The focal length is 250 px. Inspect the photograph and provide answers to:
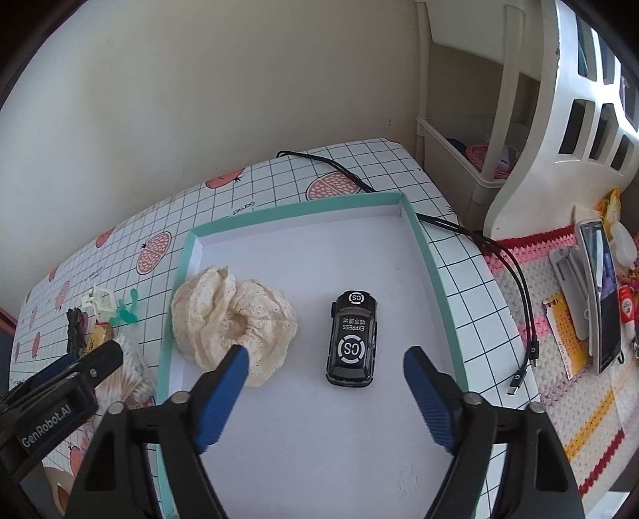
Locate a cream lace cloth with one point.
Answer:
[236,319]

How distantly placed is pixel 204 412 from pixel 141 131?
443 mm

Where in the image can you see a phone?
(602,295)

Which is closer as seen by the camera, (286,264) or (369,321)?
(369,321)

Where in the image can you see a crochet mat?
(559,359)

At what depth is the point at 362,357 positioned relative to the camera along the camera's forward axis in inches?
6.10

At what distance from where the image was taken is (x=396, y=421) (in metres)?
0.151

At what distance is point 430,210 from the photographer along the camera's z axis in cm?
24.9

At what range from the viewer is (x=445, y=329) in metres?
0.172

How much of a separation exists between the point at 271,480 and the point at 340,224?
0.805 feet

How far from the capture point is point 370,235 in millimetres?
237

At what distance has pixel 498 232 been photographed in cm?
21.3

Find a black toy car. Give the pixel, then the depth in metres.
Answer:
(352, 337), 0.161 metres

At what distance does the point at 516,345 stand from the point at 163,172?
55.6cm

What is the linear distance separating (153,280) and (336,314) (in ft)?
0.732

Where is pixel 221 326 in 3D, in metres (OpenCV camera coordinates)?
(-0.070, 0.034, 0.161)

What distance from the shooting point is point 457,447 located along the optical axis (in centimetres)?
5.1

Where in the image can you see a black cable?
[459, 231]

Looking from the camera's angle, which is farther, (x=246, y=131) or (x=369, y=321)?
(x=246, y=131)

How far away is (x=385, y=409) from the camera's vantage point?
0.157 meters

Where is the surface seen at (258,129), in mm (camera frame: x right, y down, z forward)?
(-101, -245, 342)

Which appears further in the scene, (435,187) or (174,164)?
(174,164)

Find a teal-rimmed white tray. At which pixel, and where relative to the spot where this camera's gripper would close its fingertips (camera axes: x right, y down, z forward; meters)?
(427, 248), offset (0.091, -0.062, 0.065)
